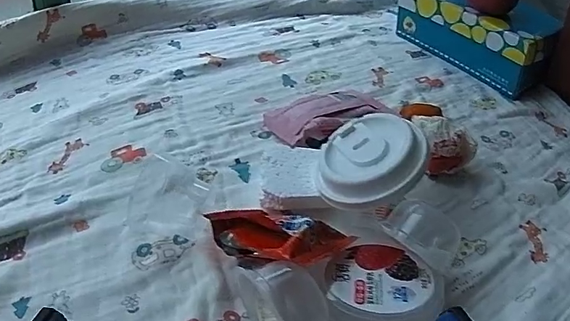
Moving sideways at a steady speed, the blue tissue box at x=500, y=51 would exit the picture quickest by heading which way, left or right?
Right
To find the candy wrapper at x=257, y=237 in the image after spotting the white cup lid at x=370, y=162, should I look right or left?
Left
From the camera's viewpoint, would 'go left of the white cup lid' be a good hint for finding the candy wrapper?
Yes
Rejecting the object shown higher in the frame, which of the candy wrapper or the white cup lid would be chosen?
The candy wrapper
